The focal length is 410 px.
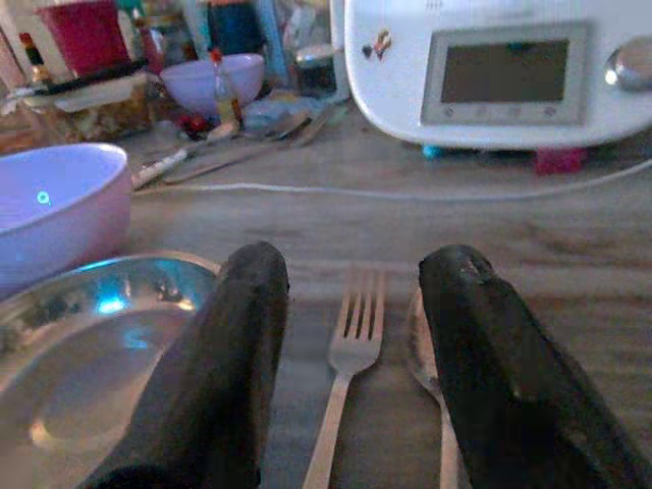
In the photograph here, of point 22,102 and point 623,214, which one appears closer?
point 623,214

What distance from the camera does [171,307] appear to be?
203 millimetres

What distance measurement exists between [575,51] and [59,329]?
37.1 centimetres

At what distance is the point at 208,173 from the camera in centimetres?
38.1

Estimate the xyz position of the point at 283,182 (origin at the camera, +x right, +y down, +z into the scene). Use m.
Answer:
(-0.035, -0.047, 0.343)

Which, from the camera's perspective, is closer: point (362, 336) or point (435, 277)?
point (435, 277)

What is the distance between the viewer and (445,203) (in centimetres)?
28.4

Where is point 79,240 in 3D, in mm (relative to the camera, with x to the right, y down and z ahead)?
(-134, 1, 223)

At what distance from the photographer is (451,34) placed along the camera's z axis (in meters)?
0.338

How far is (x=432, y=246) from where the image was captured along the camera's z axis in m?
0.246

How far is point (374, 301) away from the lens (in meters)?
0.207

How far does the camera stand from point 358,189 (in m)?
0.315

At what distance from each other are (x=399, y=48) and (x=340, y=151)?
3.97 inches

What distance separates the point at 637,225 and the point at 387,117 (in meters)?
0.191

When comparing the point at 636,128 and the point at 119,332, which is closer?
the point at 119,332

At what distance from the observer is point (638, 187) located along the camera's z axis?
27.7cm

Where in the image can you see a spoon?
(427,351)

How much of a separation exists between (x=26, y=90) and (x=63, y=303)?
39.1 cm
